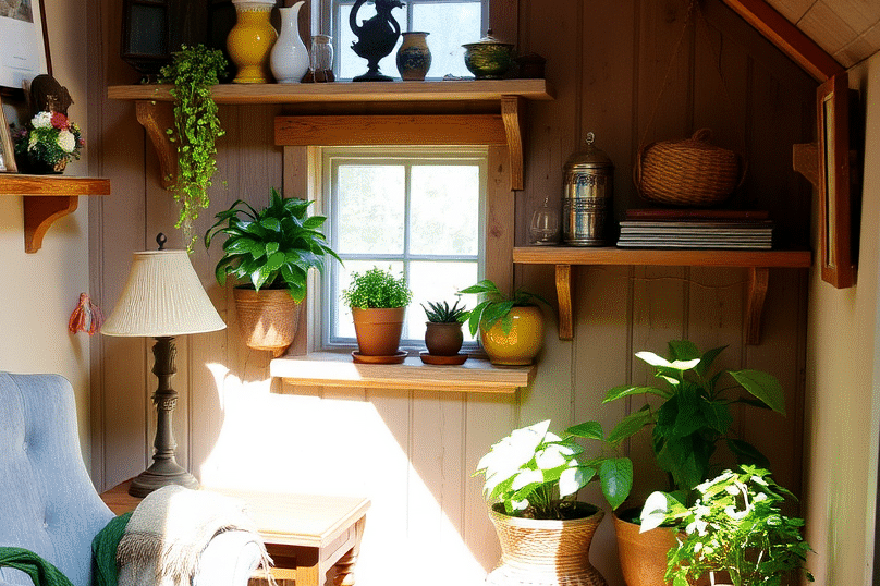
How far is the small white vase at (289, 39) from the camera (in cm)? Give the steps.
Opposite edges: (295, 3), (295, 82)
True size ≈ 21.7 cm
Size in the image = 82 − 3 = 79 px
Focal length ≈ 1260 px
Depth = focal length × true size ÷ size in the image = 1260 × 21.7 ÷ 79 = 346.1 cm
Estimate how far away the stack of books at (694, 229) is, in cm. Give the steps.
Opposite edges: (618, 228), (772, 230)
True size ≈ 37.9 cm
Size in the image = √((772 − 618)² + (230 − 228)²) = 154 px
Depth = focal length × true size ÷ size in the image = 1260 × 37.9 ÷ 154 = 310.1 cm
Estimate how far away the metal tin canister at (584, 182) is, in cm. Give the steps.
Opposite edges: (589, 131), (586, 246)
True size ≈ 29.6 cm
Size in the image = √((589 − 586)² + (246 − 131)²) = 115 px
Depth = focal length × true size ÷ size in the image = 1260 × 29.6 ÷ 115 = 324.3 cm
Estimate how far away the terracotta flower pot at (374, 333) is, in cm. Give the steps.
Opposite edges: (350, 308), (405, 308)
True size ≈ 15.1 cm
Size in the image = 405 − 350 = 55 px
Depth = focal length × true size ÷ size in the image = 1260 × 15.1 ÷ 55 = 345.9 cm
